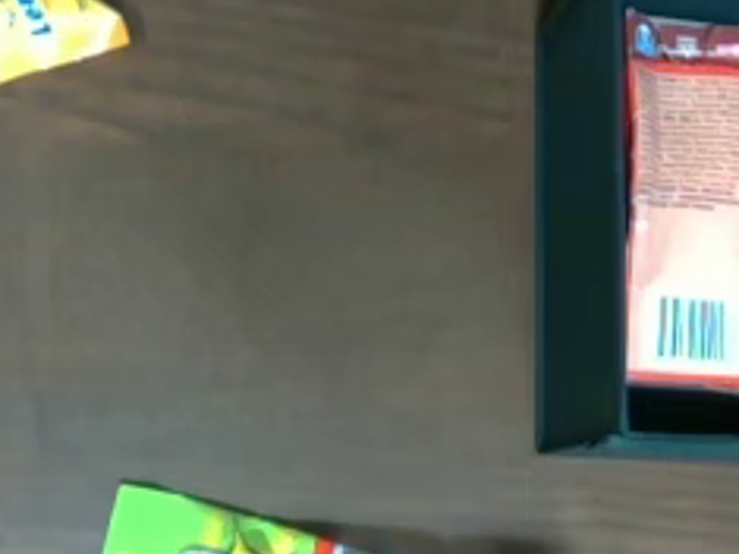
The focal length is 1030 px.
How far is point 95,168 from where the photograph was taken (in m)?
0.414

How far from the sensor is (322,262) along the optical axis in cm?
41.9

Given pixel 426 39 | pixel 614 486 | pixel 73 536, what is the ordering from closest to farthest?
pixel 73 536
pixel 614 486
pixel 426 39

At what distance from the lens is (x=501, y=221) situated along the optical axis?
1.424ft

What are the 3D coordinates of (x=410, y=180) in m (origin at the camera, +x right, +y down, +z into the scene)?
(0.016, -0.039, 0.432)

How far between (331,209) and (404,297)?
0.153ft

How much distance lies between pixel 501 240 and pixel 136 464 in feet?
0.572

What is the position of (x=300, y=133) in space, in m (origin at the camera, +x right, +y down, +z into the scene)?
(-0.029, -0.058, 0.430)

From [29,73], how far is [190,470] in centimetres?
17.4

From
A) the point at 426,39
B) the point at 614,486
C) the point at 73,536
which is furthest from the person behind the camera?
the point at 426,39

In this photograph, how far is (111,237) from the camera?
409 millimetres

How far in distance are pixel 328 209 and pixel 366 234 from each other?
0.73 inches

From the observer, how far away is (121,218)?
411 mm

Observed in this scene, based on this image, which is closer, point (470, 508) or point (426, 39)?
point (470, 508)

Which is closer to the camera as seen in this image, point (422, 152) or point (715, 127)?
point (715, 127)

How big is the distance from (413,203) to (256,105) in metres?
0.076

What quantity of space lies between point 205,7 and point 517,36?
0.435 ft

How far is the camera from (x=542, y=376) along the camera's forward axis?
0.419m

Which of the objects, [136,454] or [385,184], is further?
[385,184]

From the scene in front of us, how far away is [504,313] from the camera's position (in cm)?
42.5

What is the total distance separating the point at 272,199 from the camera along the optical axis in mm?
422

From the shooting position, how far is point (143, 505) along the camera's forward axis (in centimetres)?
38.3

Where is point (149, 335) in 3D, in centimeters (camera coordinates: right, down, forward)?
(-8.8, 2.3, 40.2)
